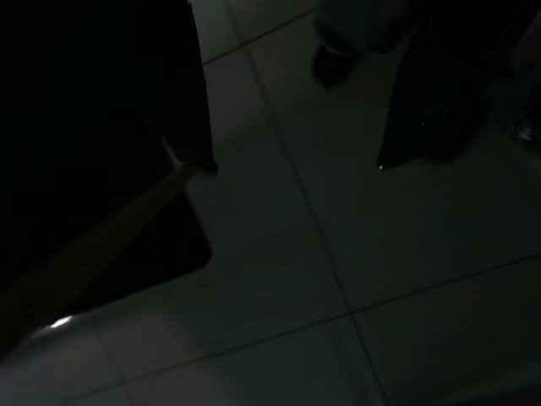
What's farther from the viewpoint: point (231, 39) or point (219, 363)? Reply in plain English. Point (219, 363).
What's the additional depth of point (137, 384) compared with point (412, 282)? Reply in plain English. 16.8 centimeters.
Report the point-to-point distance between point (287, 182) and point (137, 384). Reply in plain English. That's roughly 65.9 centimeters.
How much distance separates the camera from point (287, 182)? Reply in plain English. Roughly 68.6 centimeters from the viewpoint.
